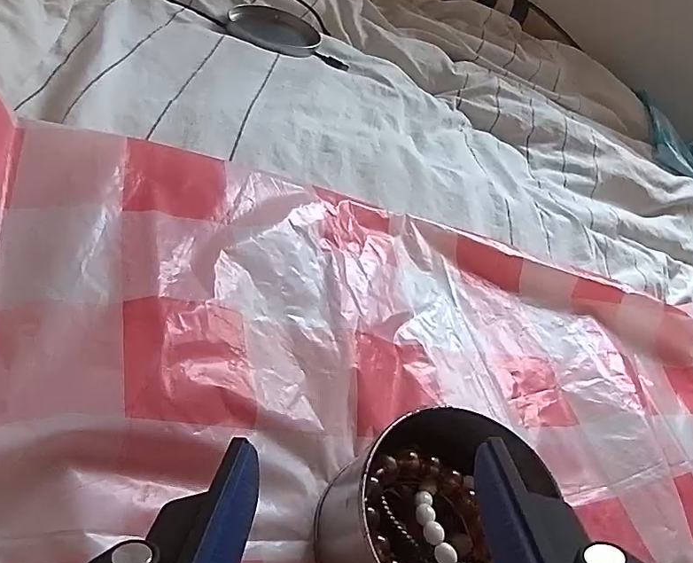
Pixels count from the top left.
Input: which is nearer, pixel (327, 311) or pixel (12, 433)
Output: Closer: pixel (12, 433)
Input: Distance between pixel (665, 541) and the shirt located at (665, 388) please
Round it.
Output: I'd need a view that shows the shirt, and this one doesn't.
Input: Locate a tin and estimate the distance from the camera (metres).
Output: (345, 562), 0.18 m
